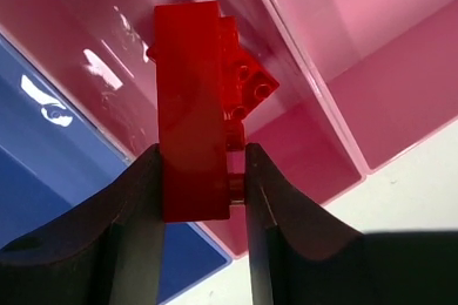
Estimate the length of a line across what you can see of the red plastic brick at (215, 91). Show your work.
True span: about 6.2 cm
Endpoints: (207, 1), (227, 218)
Span in pixels = sqrt((227 - 207)^2 + (218 - 1)^2) = 218 px
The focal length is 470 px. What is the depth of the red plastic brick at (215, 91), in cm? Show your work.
Depth = focal length * true span / span in pixels = 470 * 6.2 / 218 = 13.4 cm
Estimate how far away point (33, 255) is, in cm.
6.5
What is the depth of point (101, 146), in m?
0.25
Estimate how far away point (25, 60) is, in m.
0.14
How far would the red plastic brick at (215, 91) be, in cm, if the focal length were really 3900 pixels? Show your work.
Depth = focal length * true span / span in pixels = 3900 * 6.2 / 218 = 110.9 cm
